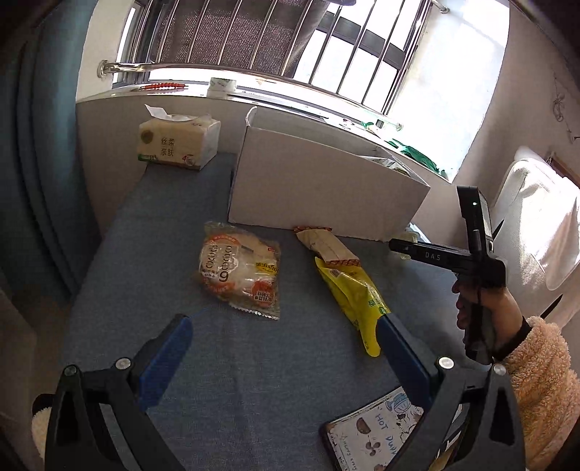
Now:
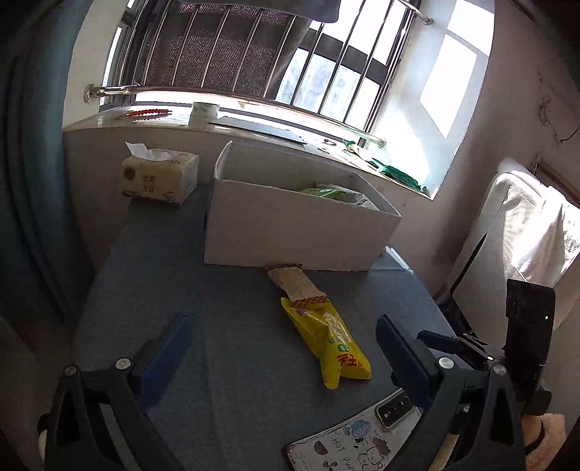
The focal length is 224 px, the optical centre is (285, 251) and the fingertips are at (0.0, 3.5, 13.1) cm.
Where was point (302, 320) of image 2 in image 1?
[338, 281]
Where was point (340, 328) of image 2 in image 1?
[374, 294]
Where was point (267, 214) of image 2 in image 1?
[298, 169]
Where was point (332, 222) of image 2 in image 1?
[366, 184]
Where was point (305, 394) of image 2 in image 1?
[343, 363]
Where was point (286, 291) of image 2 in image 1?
[319, 251]
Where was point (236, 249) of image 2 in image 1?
[265, 207]
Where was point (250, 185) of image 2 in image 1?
[283, 135]
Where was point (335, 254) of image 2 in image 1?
[365, 220]
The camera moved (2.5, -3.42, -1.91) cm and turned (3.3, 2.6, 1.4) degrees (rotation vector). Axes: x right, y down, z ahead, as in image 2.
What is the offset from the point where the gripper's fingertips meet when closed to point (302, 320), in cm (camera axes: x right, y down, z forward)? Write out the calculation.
Same point in image 1: (338, 281)
Lens distortion: small
Corrected for the turn = (338, 281) rotated by (-3.3, -2.6, -1.4) degrees = (329, 293)
Shift in x = 329 − 302 = 27 px
Pixels from centre = 329 − 285 = 44 px
Depth = (focal length × move right − pixels from centre × move ahead) ÷ shift = (224 × 2.5 − 44 × (-1.91)) ÷ 27 = (560 − (-84.04)) ÷ 27 = 644.04 ÷ 27 = 23.9 cm
Right of the camera ≈ 1.9 cm
Down from the camera ≈ 7.7 cm
Offset = (right, down, depth) − fingertips = (1.9, 7.7, 23.9) − (0.0, 3.5, 13.1) = (1.9, 4.2, 10.8) cm
Is that point where the fingertips would close? no
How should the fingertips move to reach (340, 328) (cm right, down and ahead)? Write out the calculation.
Same point in image 1: (374, 294)
Lens distortion: too large to triangulate
Depth ≈ 25.6 cm
Right of the camera ≈ 6.7 cm
Down from the camera ≈ 9.4 cm
Offset = (right, down, depth) − fingertips = (6.7, 9.4, 25.6) − (0.0, 3.5, 13.1) = (6.7, 5.9, 12.5) cm
Is that point where the fingertips would close? no
